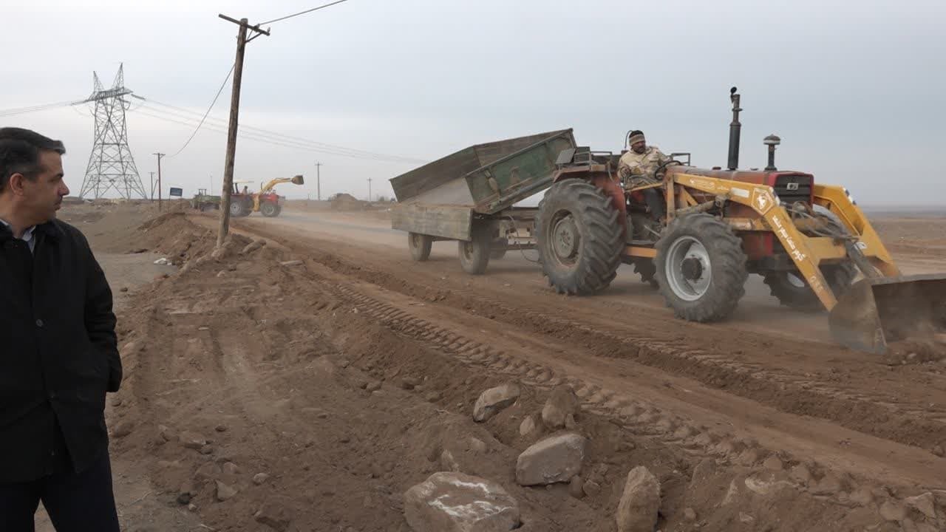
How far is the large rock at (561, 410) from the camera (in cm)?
414.8
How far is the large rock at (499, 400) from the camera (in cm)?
453.5
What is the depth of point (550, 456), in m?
3.674
